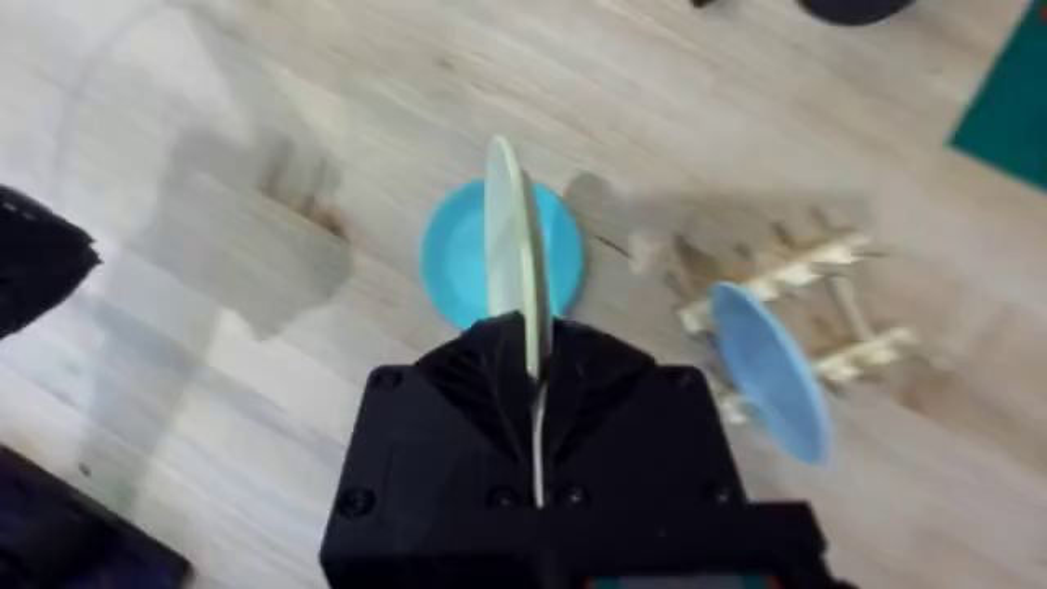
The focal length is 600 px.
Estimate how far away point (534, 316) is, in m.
0.18
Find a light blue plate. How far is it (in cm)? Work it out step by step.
Position in the image: (772, 375)
Endpoints: (718, 285), (823, 460)
Span in the image = sqrt((823 - 718)^2 + (460 - 285)^2) = 204 px
Real span: about 10.9 cm
Distance from the camera = focal length * real span / span in the image = 600 * 10.9 / 204 = 32.1 cm
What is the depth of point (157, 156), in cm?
45.4
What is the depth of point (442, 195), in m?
0.43
